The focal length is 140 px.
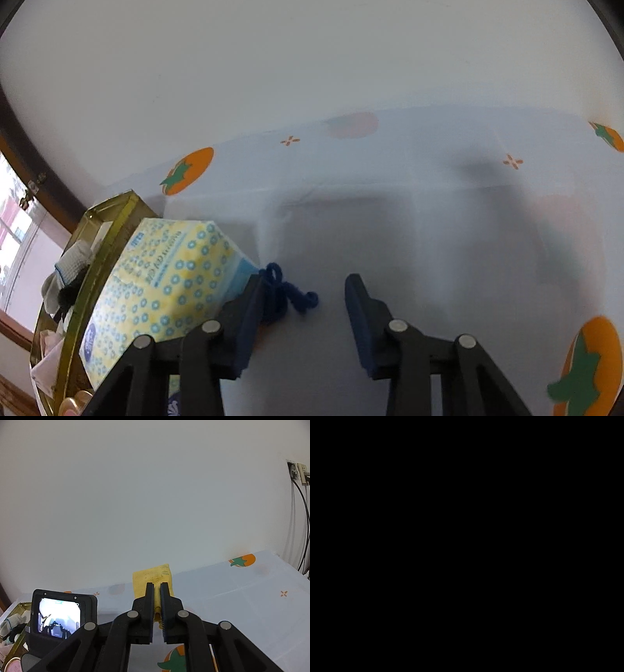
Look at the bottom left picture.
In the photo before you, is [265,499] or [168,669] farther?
[265,499]

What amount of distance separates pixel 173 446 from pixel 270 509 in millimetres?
310

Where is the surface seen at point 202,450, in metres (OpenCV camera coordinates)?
(0.102, -0.208, 0.236)

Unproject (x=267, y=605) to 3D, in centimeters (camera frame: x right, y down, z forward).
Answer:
(20.6, 10.7, 17.2)

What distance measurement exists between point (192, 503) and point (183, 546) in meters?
0.106

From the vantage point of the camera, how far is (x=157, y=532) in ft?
1.046

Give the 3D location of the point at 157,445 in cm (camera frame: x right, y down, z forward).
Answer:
(0.7, -21.2, 23.5)

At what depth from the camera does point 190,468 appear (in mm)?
256

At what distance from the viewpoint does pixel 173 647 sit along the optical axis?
0.176 meters

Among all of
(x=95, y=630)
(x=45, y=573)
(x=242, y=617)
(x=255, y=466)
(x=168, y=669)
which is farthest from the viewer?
(x=45, y=573)

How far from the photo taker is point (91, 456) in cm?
23.9

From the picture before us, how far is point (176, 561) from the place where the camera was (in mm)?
348

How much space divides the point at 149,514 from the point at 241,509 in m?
0.230

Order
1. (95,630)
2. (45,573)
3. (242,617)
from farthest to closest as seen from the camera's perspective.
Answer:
(45,573) > (242,617) > (95,630)

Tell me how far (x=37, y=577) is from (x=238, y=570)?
0.664 metres

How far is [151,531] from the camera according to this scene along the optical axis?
0.317 metres

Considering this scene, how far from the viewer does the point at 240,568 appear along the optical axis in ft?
0.956

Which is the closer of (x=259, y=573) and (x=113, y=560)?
(x=259, y=573)

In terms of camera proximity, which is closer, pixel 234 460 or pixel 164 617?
pixel 164 617

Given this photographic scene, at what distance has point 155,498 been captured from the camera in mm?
286

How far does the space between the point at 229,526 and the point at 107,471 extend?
0.315 m

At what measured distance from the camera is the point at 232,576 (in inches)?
11.11

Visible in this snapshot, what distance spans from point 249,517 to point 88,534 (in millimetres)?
414
